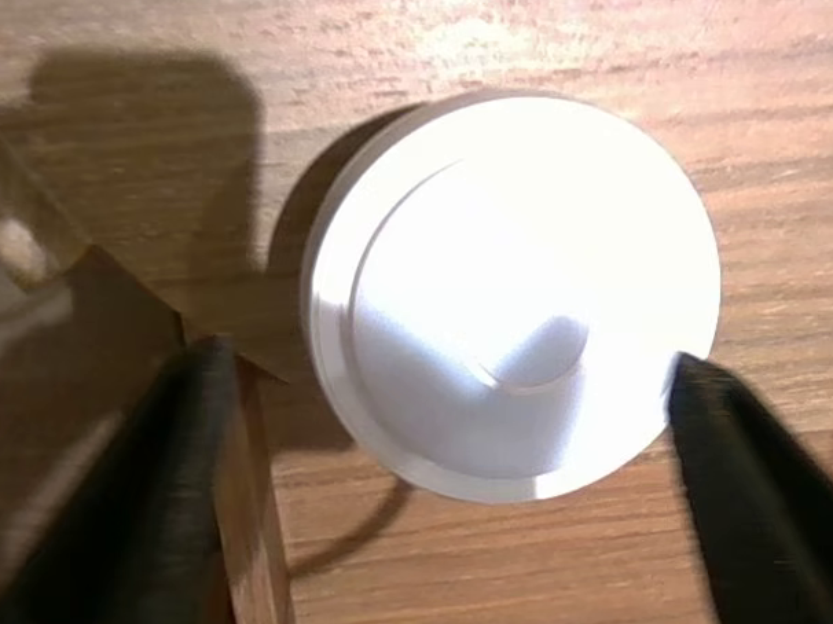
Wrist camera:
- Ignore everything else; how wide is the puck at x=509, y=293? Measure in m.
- Something like 0.075 m.
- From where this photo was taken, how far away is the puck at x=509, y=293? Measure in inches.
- Somewhere near 6.0 in.
